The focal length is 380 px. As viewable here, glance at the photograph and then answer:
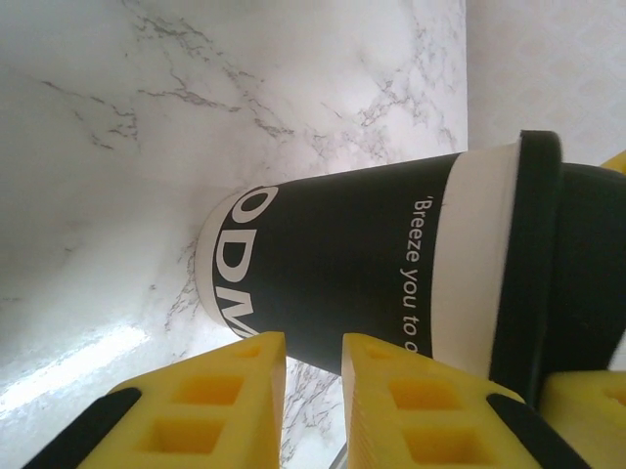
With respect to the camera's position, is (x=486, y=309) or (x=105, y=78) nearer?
(x=486, y=309)

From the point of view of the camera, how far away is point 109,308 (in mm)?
118

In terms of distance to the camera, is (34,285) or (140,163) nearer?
(34,285)

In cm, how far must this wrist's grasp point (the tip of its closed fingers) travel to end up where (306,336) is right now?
1.8

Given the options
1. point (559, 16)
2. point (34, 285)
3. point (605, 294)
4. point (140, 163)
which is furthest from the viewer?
point (559, 16)

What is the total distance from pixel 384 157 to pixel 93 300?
23.5 cm

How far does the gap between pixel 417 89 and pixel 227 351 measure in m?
0.343

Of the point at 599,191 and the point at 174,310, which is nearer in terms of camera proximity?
the point at 599,191

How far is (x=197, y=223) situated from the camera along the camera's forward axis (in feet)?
0.477

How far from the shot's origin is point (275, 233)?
0.122m

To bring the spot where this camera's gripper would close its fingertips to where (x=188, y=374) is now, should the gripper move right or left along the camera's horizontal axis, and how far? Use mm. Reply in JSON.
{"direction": "left", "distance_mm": 23}

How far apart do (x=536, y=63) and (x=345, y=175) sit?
57.6 cm

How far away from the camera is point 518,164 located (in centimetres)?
8.4

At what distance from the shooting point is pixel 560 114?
553 millimetres

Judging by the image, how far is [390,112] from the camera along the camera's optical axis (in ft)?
0.998

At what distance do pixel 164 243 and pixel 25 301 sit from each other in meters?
0.044

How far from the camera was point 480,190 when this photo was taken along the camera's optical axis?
8.7cm

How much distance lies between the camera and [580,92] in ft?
1.755

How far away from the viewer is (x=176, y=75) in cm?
13.5

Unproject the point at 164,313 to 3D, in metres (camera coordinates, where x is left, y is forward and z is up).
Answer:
(0.052, 0.135, -0.028)

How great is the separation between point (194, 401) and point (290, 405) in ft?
0.476

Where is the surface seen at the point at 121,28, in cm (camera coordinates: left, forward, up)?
(5.9, 11.7, 6.3)

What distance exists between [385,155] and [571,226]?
0.755 ft

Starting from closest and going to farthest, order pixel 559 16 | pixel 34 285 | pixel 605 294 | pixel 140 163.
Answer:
pixel 605 294 → pixel 34 285 → pixel 140 163 → pixel 559 16

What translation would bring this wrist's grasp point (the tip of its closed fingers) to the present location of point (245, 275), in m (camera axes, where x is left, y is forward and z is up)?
(0.023, 0.031, 0.016)

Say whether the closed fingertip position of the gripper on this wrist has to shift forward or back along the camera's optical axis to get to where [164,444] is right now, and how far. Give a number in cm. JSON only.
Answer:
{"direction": "back", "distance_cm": 3.6}

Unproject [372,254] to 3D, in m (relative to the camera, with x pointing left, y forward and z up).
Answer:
(-0.015, 0.097, -0.005)
